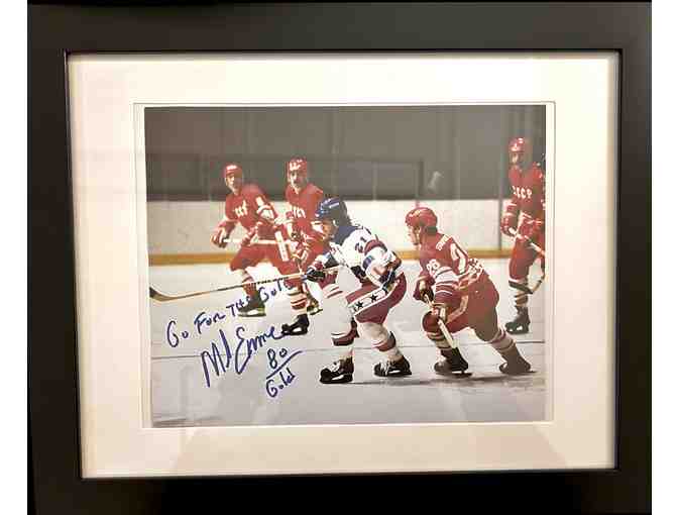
[INFO] width across the hockey photograph @ (x=346, y=265): 25.2 centimeters
